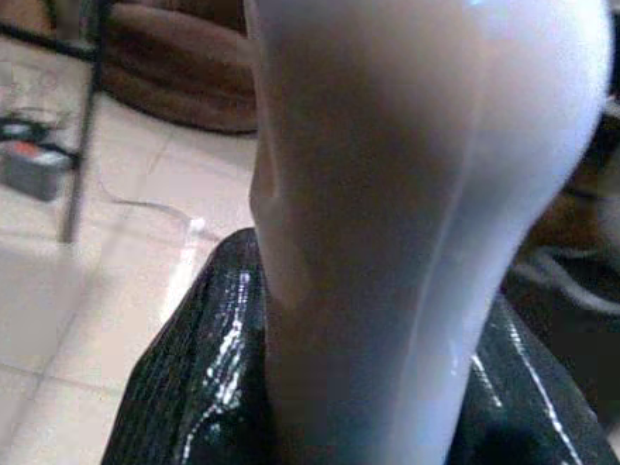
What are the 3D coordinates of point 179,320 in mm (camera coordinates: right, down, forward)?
(-15, 10, 68)

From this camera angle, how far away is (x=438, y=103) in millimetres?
50

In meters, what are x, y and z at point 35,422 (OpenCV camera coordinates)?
(-0.414, 0.286, 0.866)

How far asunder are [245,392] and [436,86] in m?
0.04

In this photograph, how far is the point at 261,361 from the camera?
2.47 inches

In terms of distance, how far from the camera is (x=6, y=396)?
878 millimetres

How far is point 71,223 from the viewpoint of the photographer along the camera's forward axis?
47.38 inches

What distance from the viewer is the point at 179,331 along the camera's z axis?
0.215 feet

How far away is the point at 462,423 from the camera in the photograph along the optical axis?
6.1 cm

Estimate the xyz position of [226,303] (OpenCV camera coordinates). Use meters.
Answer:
(-0.010, 0.008, 0.066)

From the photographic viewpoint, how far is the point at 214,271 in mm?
72

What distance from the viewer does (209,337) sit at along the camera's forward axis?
6.3 centimetres

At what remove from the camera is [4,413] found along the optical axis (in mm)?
858
